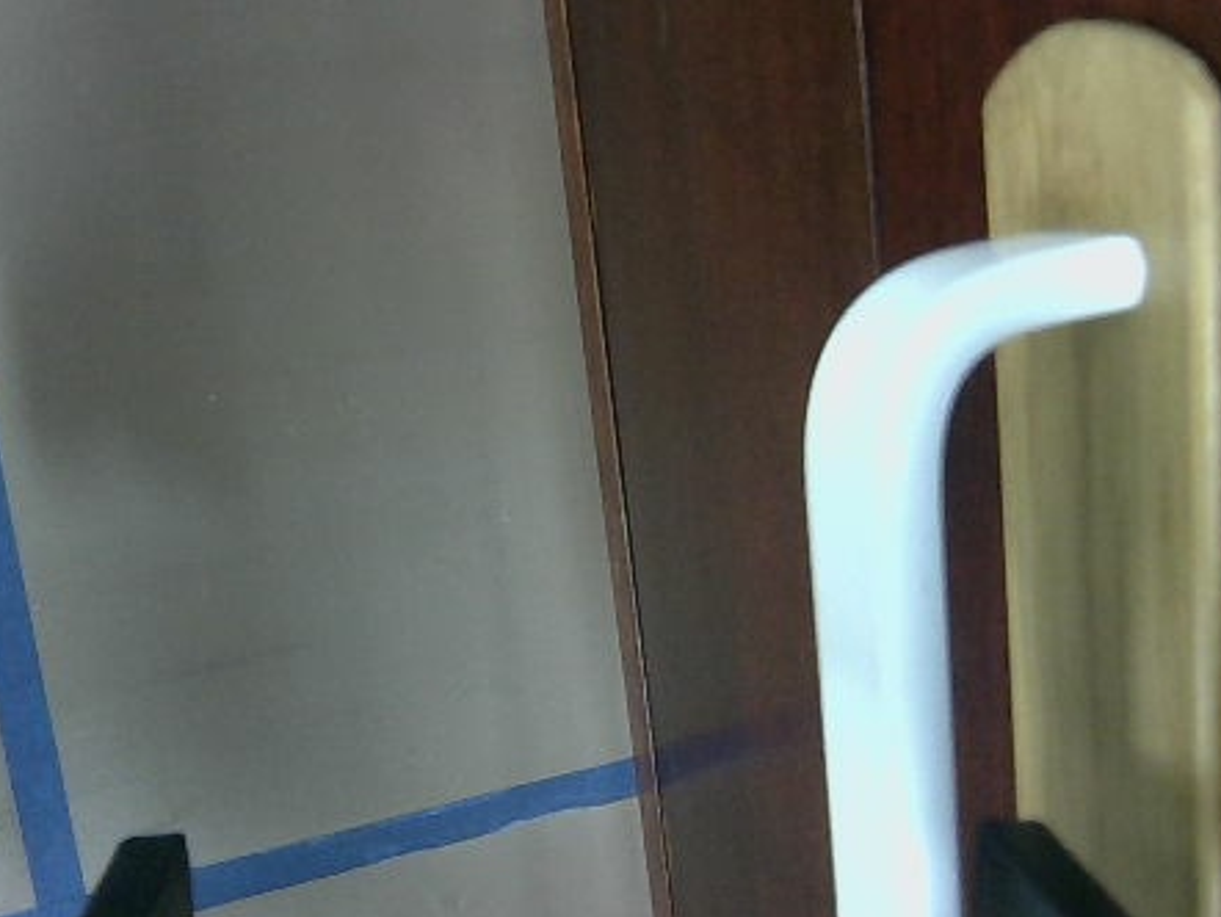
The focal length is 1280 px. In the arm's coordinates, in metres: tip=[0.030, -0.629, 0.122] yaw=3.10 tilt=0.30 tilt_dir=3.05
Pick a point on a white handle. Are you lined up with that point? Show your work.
White handle: pixel (904, 343)
Where the gripper would land: (364, 593)
Offset right in the image ≈ 0.018 m
Offset up in the image ≈ 0.066 m
Image right, in the arm's axes = (cos(yaw), sin(yaw)) = (cos(3.10), sin(3.10)) = (-0.999, 0.042)
Image up, in the arm's axes = (-sin(yaw), cos(yaw)) = (-0.042, -0.999)
Move = offset right × image right + offset up × image up = 0.018 × (-0.999, 0.042) + 0.066 × (-0.042, -0.999) = (-0.021, -0.065) m
New position = tip + move = (0.030, -0.629) + (-0.021, -0.065) = (0.009, -0.694) m
Distance to move = √((-0.021)² + (-0.065)²) = 0.068 m
Lined up (within 0.02 m)? 0.068 ≥ 0.02, so no
